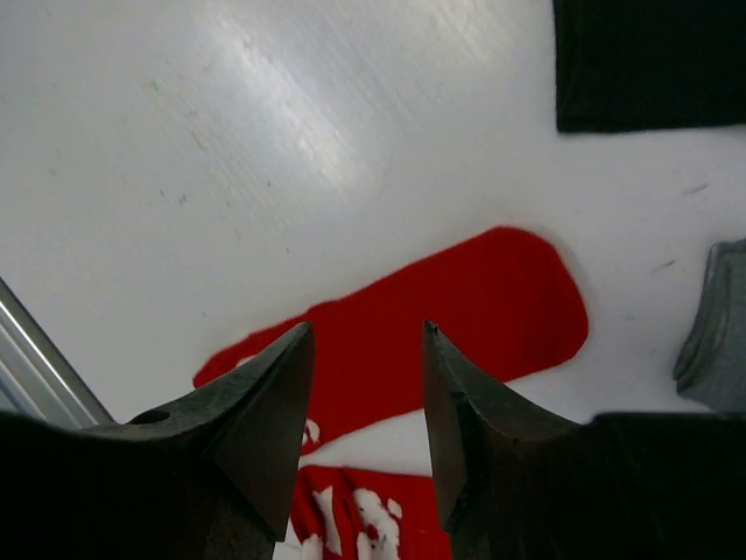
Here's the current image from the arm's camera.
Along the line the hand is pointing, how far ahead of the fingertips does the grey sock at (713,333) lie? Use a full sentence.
The forward offset of the grey sock at (713,333) from the gripper's fingertips along the gripper's axis is 3.2 centimetres.
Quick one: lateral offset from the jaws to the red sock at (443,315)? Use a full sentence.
Seen from the wrist camera, the red sock at (443,315) is offset from the fingertips by 3.7 centimetres to the right.
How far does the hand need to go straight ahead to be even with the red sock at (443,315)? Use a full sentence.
The fingertips would draw even with the red sock at (443,315) after a forward move of 6.1 centimetres.
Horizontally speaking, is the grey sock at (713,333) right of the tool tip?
Yes.
